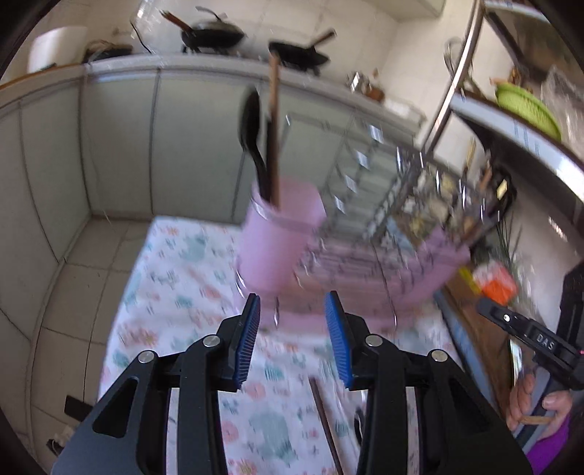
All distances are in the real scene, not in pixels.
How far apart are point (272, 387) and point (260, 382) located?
14 millimetres

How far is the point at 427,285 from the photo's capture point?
0.823ft

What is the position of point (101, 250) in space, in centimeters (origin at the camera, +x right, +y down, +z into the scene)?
(-84.4, 4.3, 72.3)

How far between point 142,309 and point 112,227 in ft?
3.107

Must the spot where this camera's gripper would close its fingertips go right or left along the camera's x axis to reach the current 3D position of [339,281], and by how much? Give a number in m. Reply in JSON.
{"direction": "right", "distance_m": 0.065}

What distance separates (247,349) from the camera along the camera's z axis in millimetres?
80

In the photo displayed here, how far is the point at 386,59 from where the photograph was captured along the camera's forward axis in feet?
3.410

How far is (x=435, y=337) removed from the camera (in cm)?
31.3

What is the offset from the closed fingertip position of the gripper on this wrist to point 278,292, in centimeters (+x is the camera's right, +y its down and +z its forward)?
(-1.5, 2.0, 10.8)

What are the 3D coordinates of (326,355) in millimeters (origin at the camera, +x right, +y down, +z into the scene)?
(42, 141, 250)

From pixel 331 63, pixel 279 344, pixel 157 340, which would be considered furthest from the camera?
pixel 331 63

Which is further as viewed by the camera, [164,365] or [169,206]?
[169,206]

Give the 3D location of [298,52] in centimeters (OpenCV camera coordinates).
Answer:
(2.4, -81.9, 72.5)

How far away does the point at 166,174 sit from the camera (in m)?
0.802

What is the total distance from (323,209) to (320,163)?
82.8 cm

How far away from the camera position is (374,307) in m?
0.283

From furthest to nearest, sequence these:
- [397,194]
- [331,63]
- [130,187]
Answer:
[331,63]
[130,187]
[397,194]

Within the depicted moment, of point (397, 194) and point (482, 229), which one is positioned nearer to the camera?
point (482, 229)

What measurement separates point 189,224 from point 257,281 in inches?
7.55

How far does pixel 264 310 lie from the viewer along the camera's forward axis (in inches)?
9.41

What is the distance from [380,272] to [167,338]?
31.6cm

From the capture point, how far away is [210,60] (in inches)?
21.42

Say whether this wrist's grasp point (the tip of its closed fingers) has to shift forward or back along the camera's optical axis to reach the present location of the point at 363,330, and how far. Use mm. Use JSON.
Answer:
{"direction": "back", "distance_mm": 48}

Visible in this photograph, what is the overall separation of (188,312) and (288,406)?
0.155m

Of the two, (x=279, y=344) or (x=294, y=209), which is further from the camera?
(x=279, y=344)

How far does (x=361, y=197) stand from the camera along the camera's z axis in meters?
1.096

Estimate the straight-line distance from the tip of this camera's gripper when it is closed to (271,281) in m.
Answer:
0.090
